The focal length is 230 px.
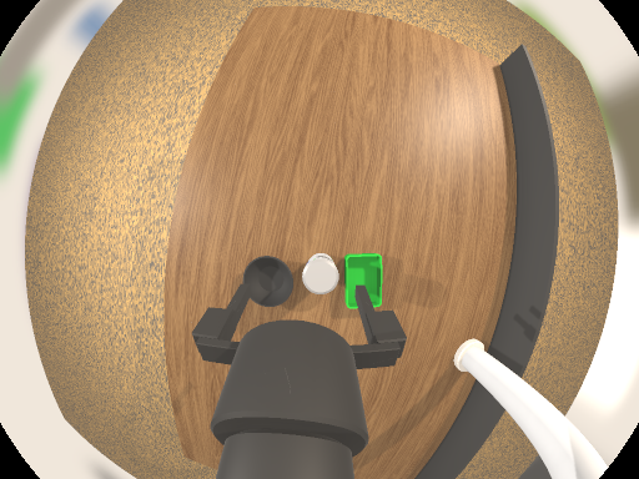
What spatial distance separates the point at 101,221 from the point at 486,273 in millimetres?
2429

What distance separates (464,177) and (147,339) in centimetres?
211.0

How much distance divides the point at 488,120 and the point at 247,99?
640 mm

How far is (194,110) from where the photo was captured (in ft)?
4.288

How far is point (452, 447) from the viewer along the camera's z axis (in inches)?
16.27

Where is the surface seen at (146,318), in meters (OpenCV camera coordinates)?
(-1.307, 0.599, 1.316)

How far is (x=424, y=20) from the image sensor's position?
1286 millimetres

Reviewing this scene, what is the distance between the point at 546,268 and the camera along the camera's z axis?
33.8 cm

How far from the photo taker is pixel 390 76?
0.455 metres

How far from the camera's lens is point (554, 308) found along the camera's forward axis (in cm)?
128.6

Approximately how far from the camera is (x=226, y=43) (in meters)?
1.303

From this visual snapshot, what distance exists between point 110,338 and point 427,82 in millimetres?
2689

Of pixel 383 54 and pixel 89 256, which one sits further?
pixel 89 256

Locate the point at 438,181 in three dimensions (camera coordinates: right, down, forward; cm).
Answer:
(26.7, -13.0, 45.5)

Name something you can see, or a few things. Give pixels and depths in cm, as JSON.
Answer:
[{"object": "bowl", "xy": [268, 281], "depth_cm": 45.5}, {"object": "tray", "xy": [363, 275], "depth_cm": 45.4}, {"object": "can", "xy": [320, 275], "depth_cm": 32.4}]

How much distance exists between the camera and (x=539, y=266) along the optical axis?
0.360 metres

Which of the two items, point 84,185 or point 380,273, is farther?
point 84,185

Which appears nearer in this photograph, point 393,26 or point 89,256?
point 393,26
